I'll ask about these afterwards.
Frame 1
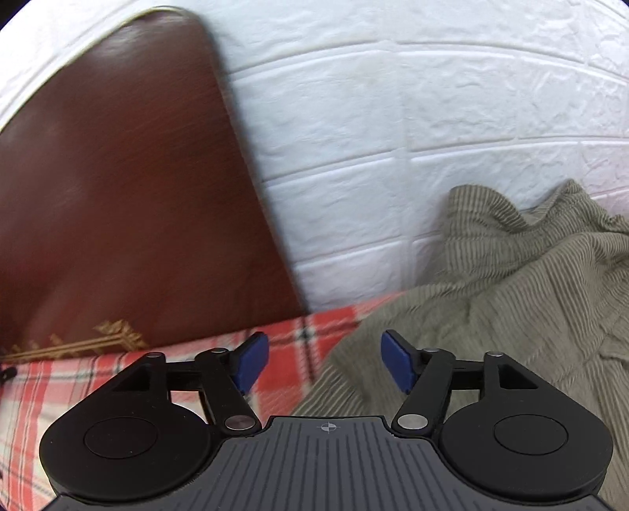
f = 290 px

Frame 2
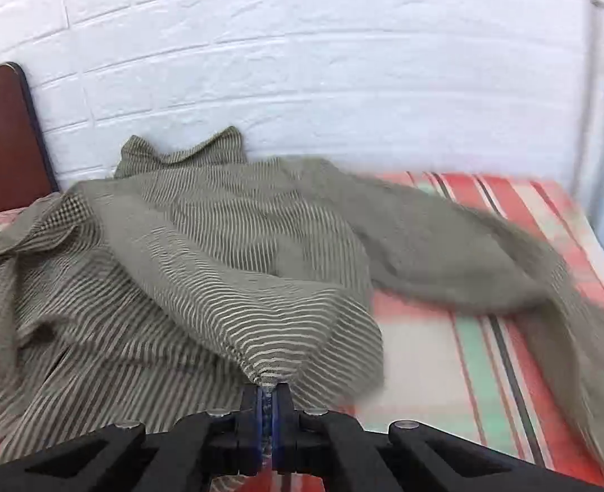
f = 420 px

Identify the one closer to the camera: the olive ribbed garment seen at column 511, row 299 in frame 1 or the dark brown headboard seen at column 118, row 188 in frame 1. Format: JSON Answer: {"value": "dark brown headboard"}
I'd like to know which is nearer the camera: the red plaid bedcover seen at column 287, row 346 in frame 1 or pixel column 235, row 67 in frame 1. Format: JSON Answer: {"value": "pixel column 235, row 67 in frame 1"}
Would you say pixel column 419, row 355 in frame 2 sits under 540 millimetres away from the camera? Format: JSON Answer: {"value": true}
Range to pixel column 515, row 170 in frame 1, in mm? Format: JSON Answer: {"value_mm": 197}
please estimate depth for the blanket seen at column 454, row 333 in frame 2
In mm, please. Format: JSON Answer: {"value_mm": 290}
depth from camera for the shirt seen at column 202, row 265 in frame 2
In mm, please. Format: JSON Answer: {"value_mm": 212}
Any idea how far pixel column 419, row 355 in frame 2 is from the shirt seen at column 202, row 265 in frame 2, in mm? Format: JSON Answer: {"value_mm": 162}
